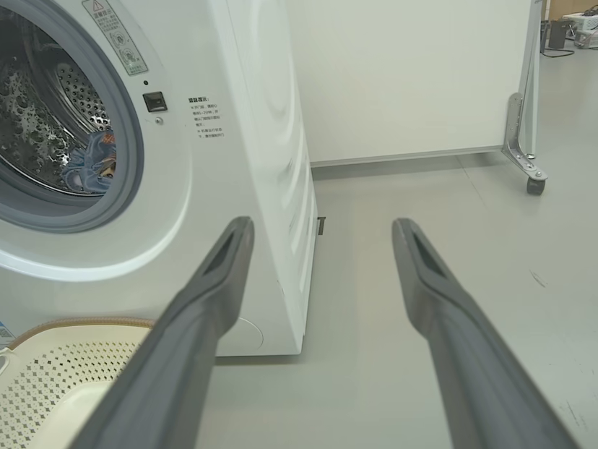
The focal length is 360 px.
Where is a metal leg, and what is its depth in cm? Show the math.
Position in the image: (516, 100)
Endpoints: (507, 109), (534, 194)
Span in pixels = sqrt((534 - 507)^2 + (194 - 109)^2) = 89 px
Real span ≈ 23.5 cm
Distance from the camera = focal length * real span / span in pixels = 360 * 23.5 / 89 = 95.1 cm
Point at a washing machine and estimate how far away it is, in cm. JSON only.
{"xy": [76, 121], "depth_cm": 64.5}
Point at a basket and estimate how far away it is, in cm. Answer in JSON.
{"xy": [24, 417], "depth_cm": 51.2}
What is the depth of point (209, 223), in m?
0.425
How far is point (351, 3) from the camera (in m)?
0.815
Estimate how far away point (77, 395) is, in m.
0.573
